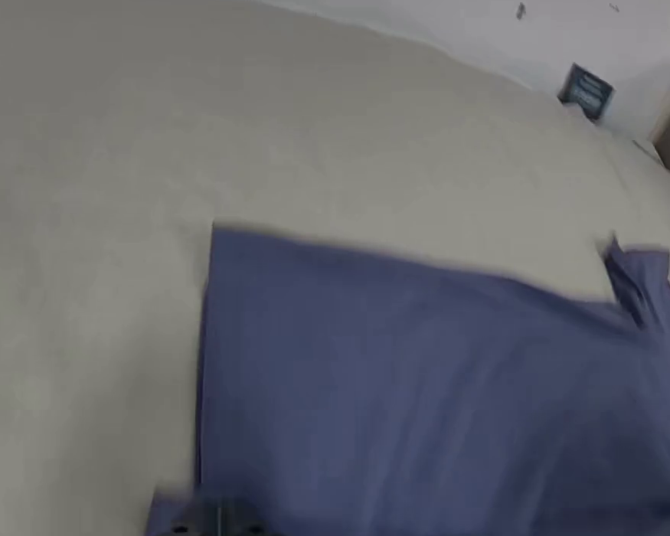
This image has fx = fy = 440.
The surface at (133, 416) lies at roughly 0.191m from the camera.
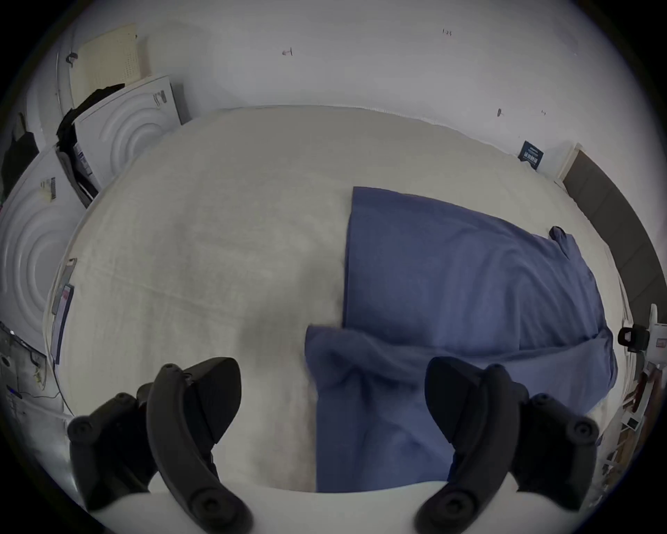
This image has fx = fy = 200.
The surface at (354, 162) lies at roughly 0.257m from the camera.
